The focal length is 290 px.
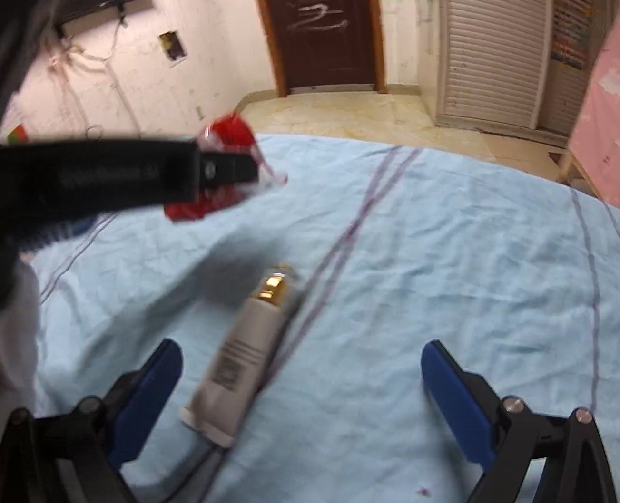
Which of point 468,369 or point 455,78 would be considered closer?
point 468,369

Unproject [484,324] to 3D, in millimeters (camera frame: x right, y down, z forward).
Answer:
(86, 35, 122)

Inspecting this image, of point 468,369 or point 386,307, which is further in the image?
point 386,307

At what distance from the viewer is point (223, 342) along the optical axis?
4.88 inches

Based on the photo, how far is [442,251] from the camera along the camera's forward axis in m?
0.15

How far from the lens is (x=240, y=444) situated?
10.2 centimetres

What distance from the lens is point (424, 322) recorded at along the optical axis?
0.423ft

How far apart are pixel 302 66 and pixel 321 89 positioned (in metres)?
0.25

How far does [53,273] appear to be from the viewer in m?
0.19

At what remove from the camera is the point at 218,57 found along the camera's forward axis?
173.5 centimetres

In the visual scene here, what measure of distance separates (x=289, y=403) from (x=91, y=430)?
83 millimetres

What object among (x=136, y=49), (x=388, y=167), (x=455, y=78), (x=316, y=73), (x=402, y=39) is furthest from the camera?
(x=316, y=73)

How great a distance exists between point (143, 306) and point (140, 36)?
1539mm

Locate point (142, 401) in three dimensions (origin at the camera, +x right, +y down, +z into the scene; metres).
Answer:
(-0.049, 0.044, 0.068)

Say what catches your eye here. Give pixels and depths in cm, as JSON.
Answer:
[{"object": "light blue tablecloth", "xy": [438, 250], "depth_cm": 15.4}, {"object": "gold cap", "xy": [274, 289], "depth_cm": 13.6}]

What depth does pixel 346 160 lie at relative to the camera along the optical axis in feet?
0.71

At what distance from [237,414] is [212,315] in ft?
0.18

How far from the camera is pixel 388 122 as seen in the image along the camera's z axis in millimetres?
1745
